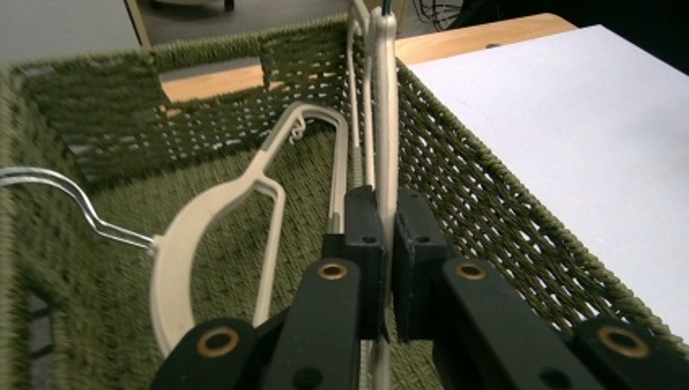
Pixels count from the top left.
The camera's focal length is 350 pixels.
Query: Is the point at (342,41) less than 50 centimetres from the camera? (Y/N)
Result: Y
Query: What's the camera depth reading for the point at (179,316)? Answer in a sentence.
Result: The camera sees the point at (179,316) at a depth of 18.4 centimetres.
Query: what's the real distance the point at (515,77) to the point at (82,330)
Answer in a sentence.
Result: The 3D distance between the point at (515,77) and the point at (82,330) comes to 57.2 centimetres.
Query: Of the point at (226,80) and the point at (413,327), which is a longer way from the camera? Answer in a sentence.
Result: Of the point at (226,80) and the point at (413,327), the more remote from the camera is the point at (226,80).
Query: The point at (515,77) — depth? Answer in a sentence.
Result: Relative to the camera, the point at (515,77) sits at a depth of 51.9 centimetres.
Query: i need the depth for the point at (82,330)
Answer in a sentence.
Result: Measured from the camera, the point at (82,330) is 19.8 centimetres away.
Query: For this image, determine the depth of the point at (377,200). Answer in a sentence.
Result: From the look of it, the point at (377,200) is 9.5 centimetres from the camera.
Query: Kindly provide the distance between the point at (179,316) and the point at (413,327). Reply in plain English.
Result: Straight-line distance, the point at (179,316) to the point at (413,327): 14.9 centimetres.
